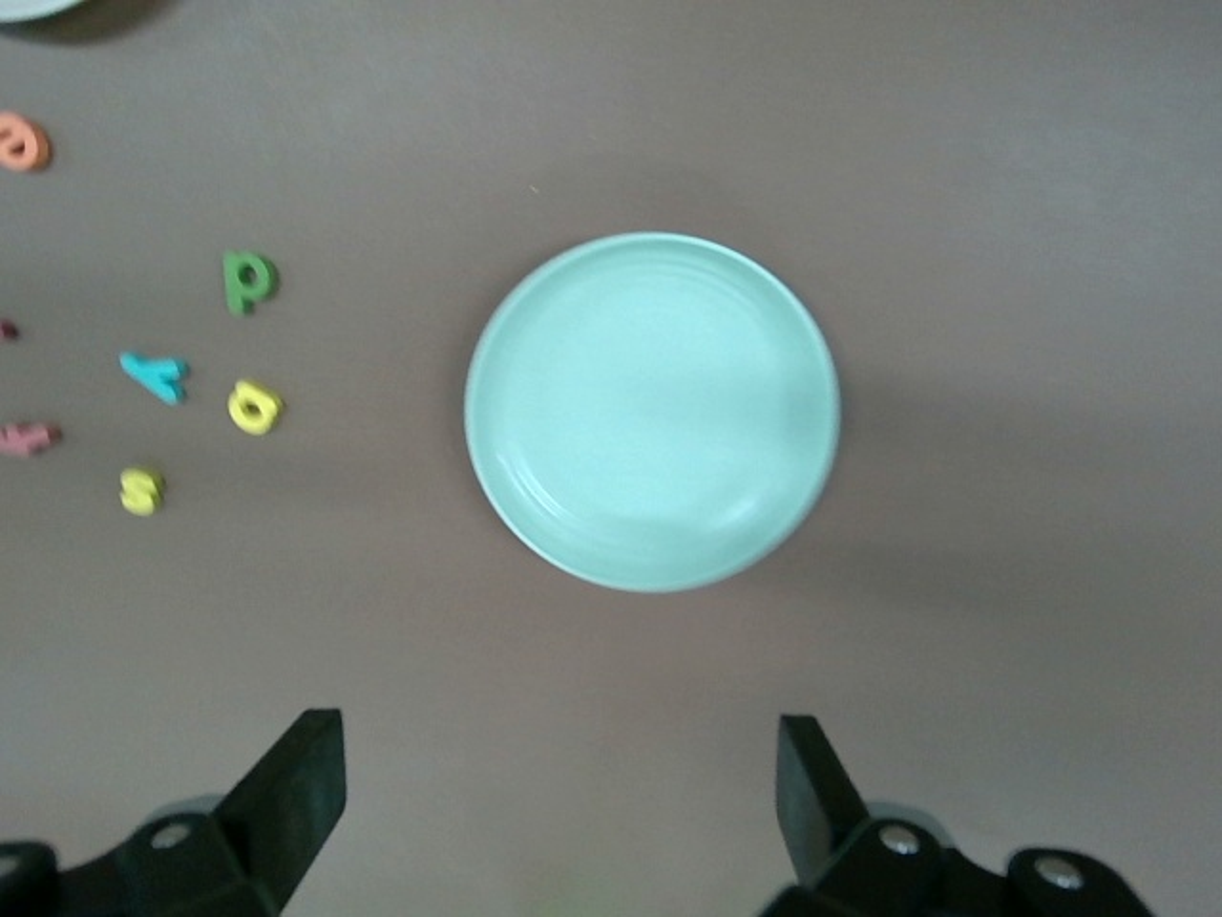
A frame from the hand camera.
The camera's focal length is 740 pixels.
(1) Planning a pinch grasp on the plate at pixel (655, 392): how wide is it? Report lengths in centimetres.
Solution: 20.0 cm.
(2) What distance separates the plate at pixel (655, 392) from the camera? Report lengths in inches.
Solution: 16.3 in.
